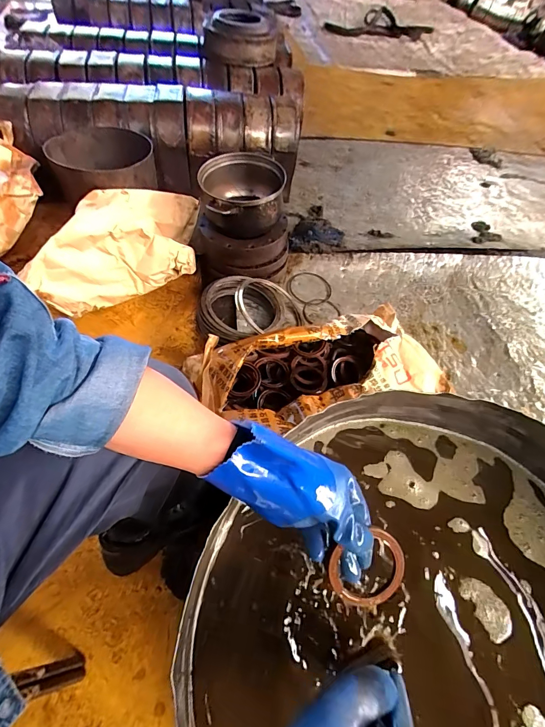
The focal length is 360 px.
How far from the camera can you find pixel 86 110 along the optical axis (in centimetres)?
103.8

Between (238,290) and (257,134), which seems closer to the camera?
(238,290)

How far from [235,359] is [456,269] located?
74.7cm

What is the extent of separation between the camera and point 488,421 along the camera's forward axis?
50.1cm

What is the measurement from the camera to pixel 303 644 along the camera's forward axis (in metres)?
0.398

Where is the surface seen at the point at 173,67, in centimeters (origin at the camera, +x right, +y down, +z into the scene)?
(-33.9, -101.3, 124.0)

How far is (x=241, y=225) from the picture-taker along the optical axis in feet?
2.892

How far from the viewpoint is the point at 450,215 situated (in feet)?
4.002

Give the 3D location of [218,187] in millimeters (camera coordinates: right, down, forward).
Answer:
(-147, -478, 982)

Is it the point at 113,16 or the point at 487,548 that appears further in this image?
the point at 113,16

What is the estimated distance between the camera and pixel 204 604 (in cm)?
40.9

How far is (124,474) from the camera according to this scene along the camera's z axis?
38.3cm

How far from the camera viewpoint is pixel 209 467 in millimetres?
346

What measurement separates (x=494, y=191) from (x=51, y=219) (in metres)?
1.497

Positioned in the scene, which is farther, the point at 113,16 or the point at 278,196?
the point at 113,16

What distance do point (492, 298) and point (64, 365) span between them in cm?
110.3

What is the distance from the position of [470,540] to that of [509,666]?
12.6 centimetres

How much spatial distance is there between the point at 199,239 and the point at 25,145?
56.2 centimetres

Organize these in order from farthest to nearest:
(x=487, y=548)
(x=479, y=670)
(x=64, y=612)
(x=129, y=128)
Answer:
(x=129, y=128) → (x=64, y=612) → (x=487, y=548) → (x=479, y=670)

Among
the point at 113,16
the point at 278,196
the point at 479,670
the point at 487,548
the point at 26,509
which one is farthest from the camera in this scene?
the point at 113,16

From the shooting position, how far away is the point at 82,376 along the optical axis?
0.994 feet

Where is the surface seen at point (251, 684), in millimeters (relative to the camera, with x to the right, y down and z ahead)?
(-21, 331, 373)

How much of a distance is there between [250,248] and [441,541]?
2.353 ft
